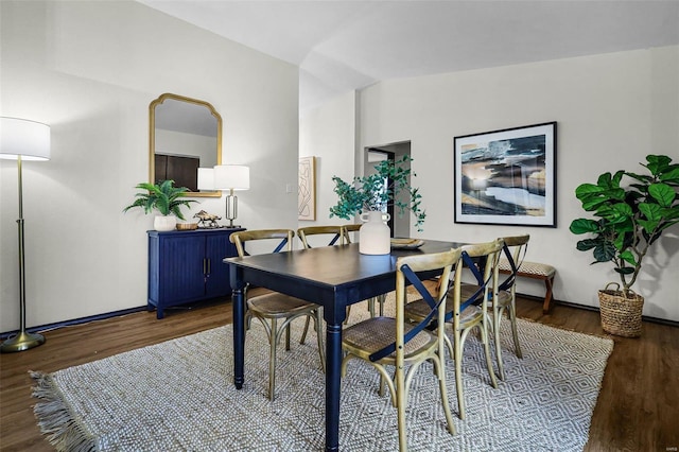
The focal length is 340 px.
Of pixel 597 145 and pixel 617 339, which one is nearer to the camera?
pixel 617 339

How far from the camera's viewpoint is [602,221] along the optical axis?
2.96 m

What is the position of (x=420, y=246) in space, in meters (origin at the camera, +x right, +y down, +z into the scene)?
(0.57, 0.15, 2.41)

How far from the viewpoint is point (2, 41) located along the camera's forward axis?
100 inches

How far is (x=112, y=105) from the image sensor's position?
3.06 meters

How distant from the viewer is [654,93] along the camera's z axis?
3.10 meters

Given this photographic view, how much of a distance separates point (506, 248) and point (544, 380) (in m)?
0.81

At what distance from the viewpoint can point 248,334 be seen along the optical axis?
2.69 meters

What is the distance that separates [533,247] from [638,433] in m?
2.50

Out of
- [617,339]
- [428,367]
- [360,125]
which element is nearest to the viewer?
[428,367]

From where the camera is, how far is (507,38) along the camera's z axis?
3.40 meters

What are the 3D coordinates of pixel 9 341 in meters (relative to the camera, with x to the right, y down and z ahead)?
(-2.31, 0.80, 2.39)

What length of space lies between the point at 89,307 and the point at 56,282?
13.0 inches

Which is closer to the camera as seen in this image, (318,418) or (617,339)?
(318,418)

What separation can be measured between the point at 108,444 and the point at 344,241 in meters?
1.94

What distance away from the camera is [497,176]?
13.2 ft

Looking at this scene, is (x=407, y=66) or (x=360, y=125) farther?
(x=360, y=125)

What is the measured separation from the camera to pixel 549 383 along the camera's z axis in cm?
196

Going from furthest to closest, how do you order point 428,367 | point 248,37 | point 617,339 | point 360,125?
1. point 360,125
2. point 248,37
3. point 617,339
4. point 428,367

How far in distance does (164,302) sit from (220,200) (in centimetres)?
128

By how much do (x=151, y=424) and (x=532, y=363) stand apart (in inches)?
86.9

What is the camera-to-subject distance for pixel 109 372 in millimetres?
2047

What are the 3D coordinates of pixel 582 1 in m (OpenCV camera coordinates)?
(1.95, -1.79, 2.74)
